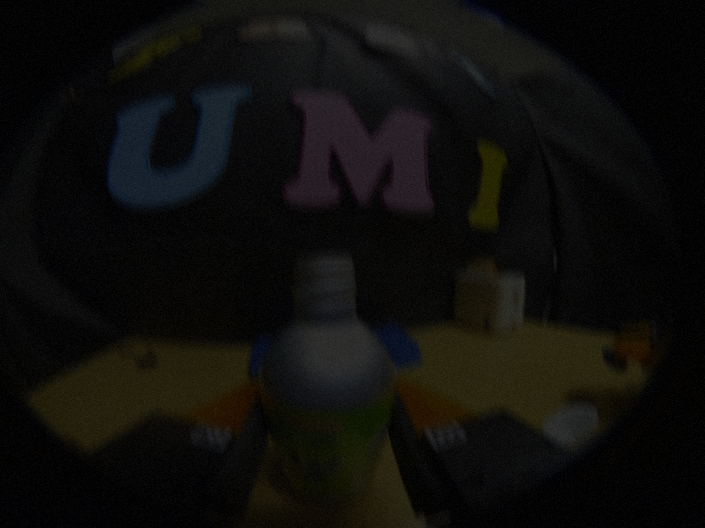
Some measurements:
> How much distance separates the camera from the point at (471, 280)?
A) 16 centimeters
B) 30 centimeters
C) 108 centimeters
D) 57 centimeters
D
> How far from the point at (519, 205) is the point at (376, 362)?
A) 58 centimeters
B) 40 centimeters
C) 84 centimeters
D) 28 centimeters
C
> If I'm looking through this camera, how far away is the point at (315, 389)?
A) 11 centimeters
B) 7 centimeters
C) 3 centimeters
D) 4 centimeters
B
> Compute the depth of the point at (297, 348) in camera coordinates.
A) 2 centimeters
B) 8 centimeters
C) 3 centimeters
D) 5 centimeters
B
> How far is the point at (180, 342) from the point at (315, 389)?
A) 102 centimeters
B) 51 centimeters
B
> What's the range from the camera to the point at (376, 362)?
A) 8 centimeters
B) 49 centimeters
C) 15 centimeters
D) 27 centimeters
A
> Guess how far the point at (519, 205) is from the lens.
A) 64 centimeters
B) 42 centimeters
A
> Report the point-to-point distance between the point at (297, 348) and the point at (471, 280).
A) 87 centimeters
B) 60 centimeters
B
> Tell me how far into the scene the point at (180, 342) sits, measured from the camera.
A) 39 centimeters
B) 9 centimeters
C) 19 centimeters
A
